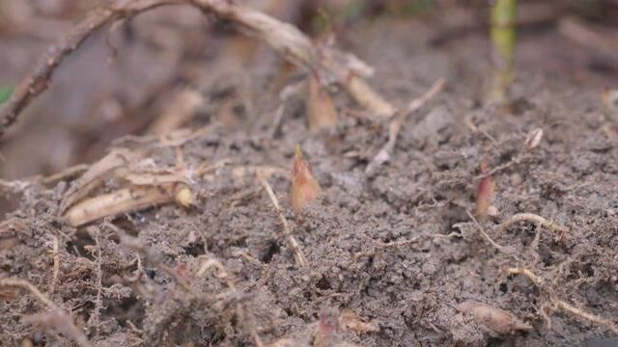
Report the point-to-point distance between the plant debris near (493, 317) and the thin branch near (400, 123).
A) 0.051 metres
B) 0.105 metres
B
Depth reading at the thin branch near (400, 123)?
A) 1.696 metres
B) 0.455 metres
C) 3.275 metres
D) 0.878 metres
B
What's the camera depth reading for the plant debris near (493, 317)?
A) 0.215 metres
B) 0.381 metres
B
